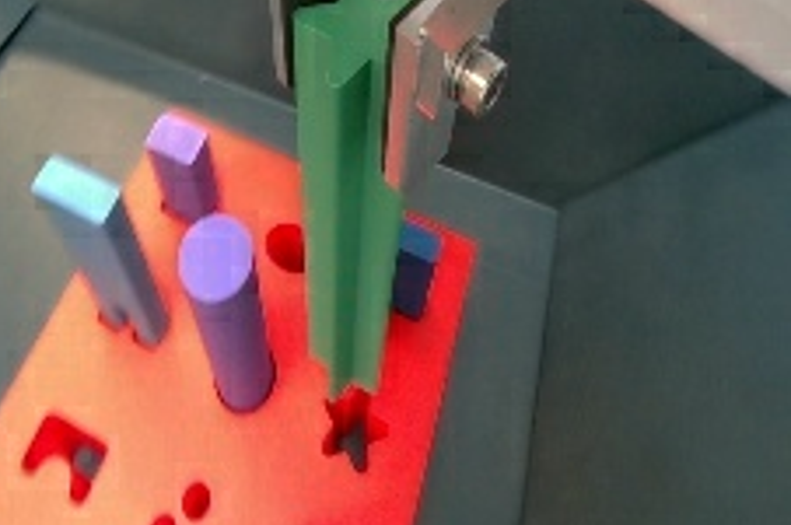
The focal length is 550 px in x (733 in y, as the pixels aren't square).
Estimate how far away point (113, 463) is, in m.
0.294
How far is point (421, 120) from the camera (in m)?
0.124
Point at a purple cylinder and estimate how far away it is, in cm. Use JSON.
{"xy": [218, 271], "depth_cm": 23.0}
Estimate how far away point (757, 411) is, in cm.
26.4
